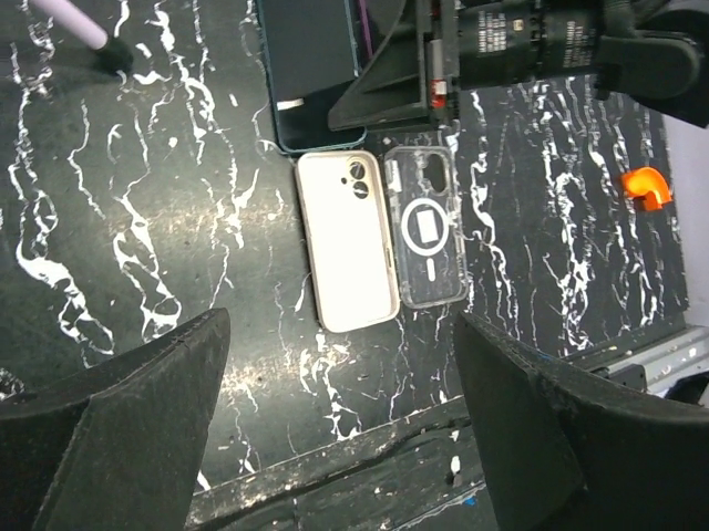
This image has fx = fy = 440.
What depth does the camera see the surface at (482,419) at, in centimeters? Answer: 12.2 centimeters
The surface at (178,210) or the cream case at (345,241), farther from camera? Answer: the cream case at (345,241)
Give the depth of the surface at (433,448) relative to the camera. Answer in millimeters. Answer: 418 millimeters
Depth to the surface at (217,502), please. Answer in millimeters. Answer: 323 millimeters
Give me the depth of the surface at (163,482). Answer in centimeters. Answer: 9.9 centimeters
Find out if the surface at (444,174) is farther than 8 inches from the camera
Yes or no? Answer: yes
